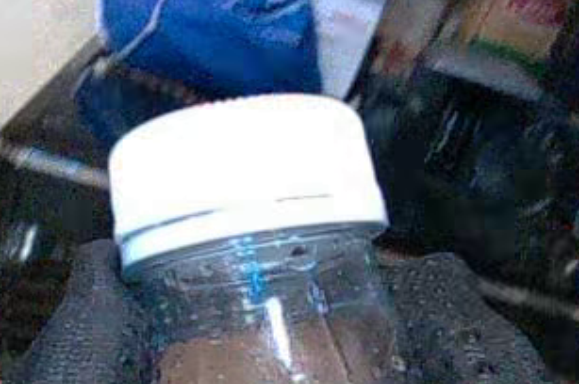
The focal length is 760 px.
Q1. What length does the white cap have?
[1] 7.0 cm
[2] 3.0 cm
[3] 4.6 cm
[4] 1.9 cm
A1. [2]

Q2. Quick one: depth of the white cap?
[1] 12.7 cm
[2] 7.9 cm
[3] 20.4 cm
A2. [2]

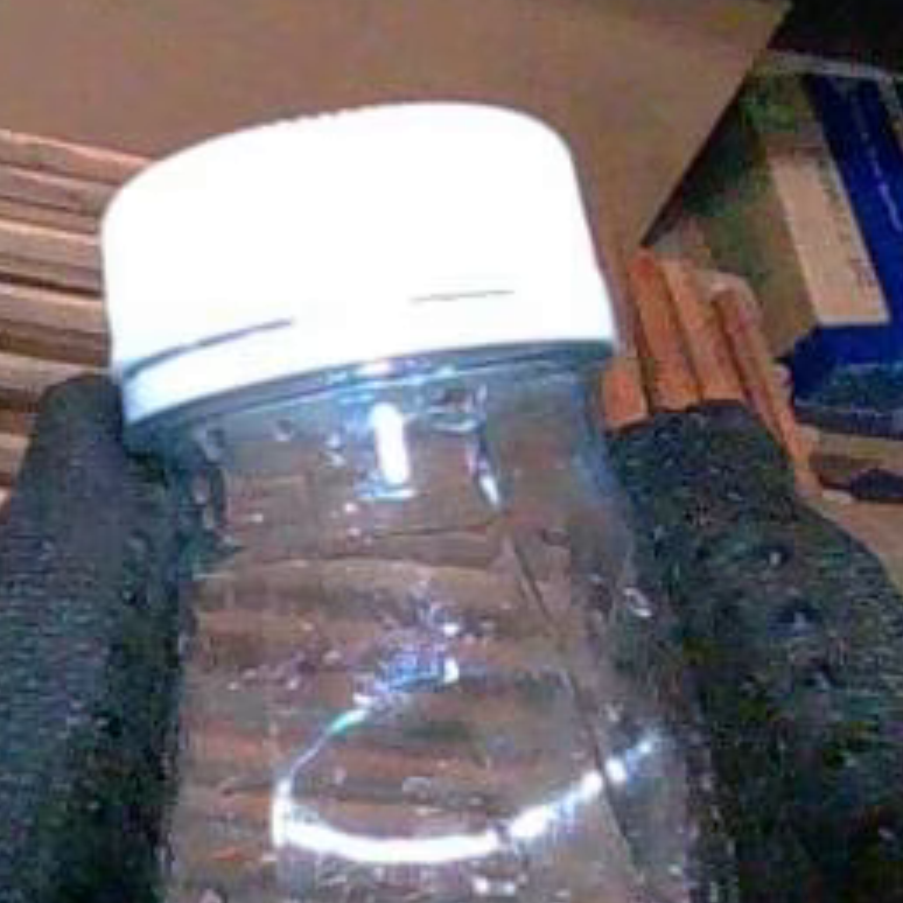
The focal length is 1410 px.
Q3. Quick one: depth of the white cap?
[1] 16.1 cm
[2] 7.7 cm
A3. [2]

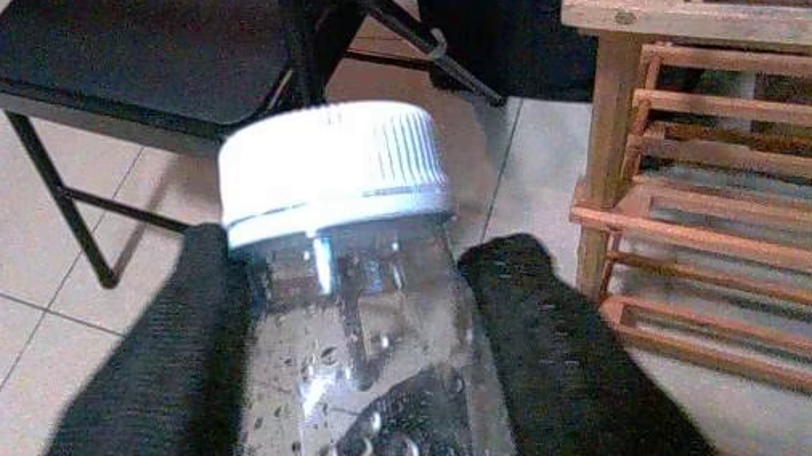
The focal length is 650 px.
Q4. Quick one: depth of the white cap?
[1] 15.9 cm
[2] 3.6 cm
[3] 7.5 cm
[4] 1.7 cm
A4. [3]

